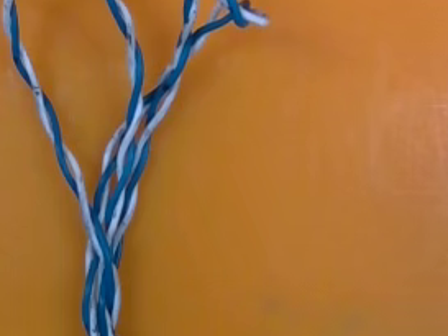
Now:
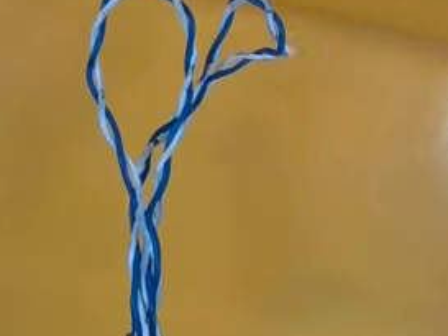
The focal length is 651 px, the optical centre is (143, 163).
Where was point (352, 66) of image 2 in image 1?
out of view
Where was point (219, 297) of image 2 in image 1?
out of view
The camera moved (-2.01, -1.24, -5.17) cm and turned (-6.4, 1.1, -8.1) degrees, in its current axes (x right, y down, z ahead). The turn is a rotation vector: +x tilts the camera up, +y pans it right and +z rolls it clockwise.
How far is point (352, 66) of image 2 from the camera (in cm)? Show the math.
Match in image 1: out of view, so can't triangulate
Depth ≈ 15.1 cm
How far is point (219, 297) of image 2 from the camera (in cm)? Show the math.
Match in image 1: out of view, so can't triangulate
Depth ≈ 15.9 cm
